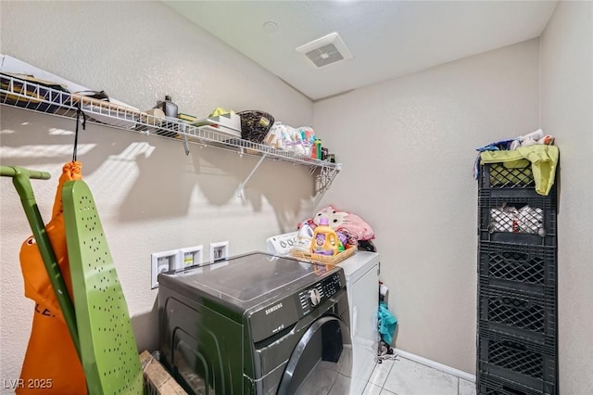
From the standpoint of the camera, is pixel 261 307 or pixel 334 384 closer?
pixel 261 307

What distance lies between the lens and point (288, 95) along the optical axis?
7.53ft

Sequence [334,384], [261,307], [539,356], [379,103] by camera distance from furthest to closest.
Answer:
[379,103] → [539,356] → [334,384] → [261,307]

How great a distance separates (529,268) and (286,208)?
68.1 inches

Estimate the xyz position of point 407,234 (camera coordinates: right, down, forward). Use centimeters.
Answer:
(97, 32, 212)

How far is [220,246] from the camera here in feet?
5.28

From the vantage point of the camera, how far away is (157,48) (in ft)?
4.33

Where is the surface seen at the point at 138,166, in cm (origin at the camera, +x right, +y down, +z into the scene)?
(-81, -16, 124)

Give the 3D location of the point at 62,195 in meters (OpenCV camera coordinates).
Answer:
(-0.67, -0.01, 0.69)

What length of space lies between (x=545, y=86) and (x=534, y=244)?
1011 mm

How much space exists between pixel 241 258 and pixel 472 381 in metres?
1.99

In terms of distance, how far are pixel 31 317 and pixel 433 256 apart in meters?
2.41

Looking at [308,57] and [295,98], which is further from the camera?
[295,98]

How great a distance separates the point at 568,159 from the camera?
1240 mm

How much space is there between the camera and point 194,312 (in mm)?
964

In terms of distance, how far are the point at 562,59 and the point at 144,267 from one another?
2.47 meters

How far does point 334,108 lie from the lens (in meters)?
2.53

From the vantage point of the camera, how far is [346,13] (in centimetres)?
144

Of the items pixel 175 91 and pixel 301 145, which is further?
pixel 301 145

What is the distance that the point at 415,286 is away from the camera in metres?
2.09

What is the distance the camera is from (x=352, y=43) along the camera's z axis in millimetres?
1699

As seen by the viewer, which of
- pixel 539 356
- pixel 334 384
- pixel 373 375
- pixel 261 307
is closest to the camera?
pixel 261 307

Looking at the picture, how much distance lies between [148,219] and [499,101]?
8.10ft
